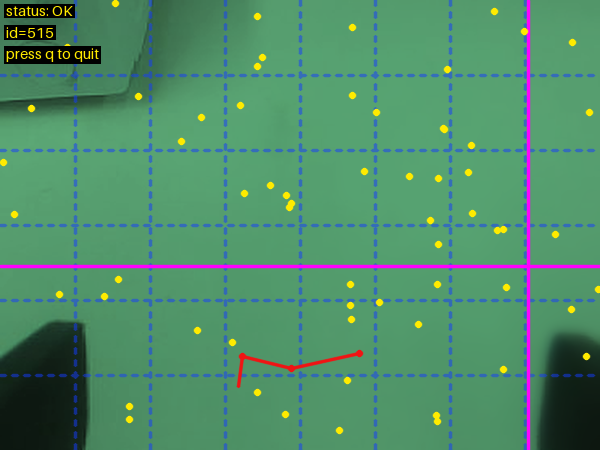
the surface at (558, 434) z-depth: 11.6 centimetres.
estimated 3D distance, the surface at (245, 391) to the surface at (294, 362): 2.8 centimetres.
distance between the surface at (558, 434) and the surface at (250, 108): 43.9 centimetres.
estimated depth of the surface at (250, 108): 53.6 centimetres.
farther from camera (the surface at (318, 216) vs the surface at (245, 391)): The surface at (318, 216).
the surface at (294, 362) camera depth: 40.8 centimetres.
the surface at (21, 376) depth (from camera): 9.7 centimetres.
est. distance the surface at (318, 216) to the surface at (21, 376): 37.5 centimetres.
